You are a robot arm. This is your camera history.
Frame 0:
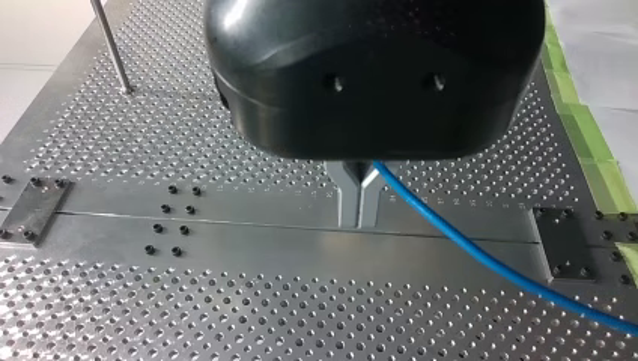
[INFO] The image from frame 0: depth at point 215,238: 532 mm.
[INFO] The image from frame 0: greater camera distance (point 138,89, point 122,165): Point 138,89.
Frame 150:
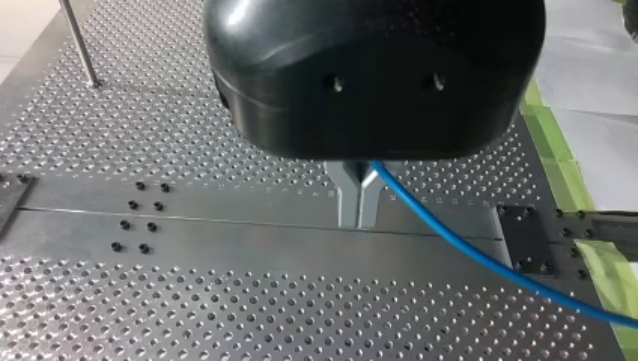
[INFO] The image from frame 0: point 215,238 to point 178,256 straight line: 46 mm.
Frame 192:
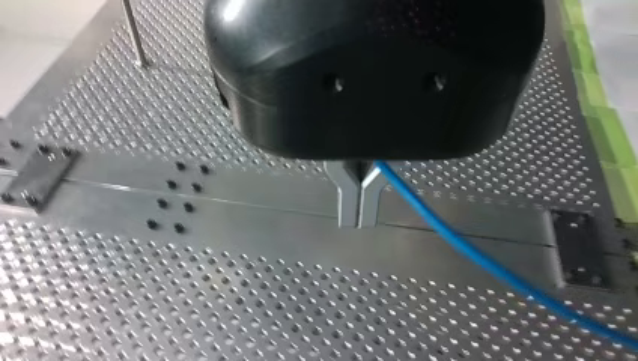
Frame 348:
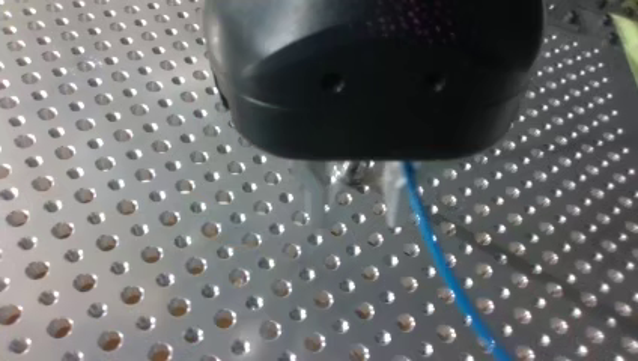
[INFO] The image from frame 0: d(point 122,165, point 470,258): 452 mm.
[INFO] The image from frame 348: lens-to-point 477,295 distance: 232 mm.
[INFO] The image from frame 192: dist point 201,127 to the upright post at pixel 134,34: 172 mm.
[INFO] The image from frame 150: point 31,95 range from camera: 663 mm.
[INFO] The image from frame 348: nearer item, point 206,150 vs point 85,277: Point 85,277.
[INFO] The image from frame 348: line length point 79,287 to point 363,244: 131 mm.
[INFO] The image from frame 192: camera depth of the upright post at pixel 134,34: 647 mm.
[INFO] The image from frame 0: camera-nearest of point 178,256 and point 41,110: Point 178,256.
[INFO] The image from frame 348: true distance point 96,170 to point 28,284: 62 mm.
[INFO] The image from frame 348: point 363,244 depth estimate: 234 mm.
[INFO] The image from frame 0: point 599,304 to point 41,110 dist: 768 mm.
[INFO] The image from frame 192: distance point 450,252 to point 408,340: 117 mm.
